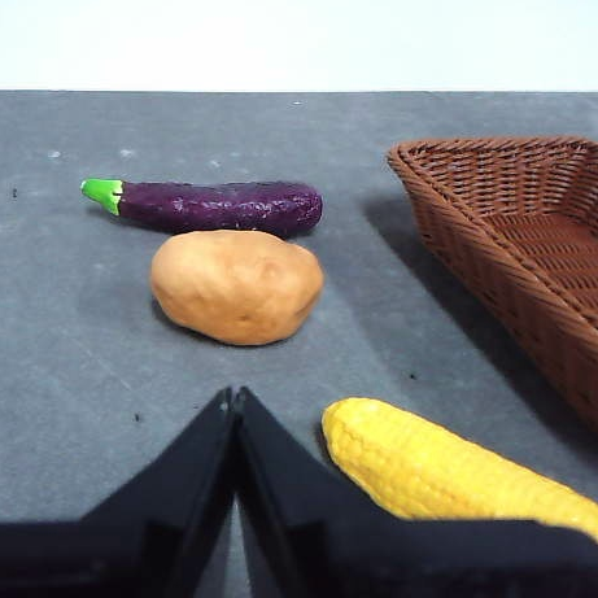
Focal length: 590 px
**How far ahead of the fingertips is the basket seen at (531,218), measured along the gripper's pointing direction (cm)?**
around 35 cm

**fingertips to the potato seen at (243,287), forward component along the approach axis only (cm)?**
around 17 cm

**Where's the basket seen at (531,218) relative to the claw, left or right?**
right

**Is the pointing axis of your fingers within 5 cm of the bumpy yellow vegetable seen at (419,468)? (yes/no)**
no

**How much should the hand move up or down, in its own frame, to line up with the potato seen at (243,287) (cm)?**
down: 3 cm

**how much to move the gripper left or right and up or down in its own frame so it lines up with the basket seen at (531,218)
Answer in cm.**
right: 23 cm / down: 4 cm

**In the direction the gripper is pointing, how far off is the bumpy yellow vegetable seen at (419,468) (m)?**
around 0.08 m

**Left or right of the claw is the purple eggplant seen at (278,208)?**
right

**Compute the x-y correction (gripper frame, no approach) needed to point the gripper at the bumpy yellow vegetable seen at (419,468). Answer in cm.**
right: 7 cm / down: 7 cm

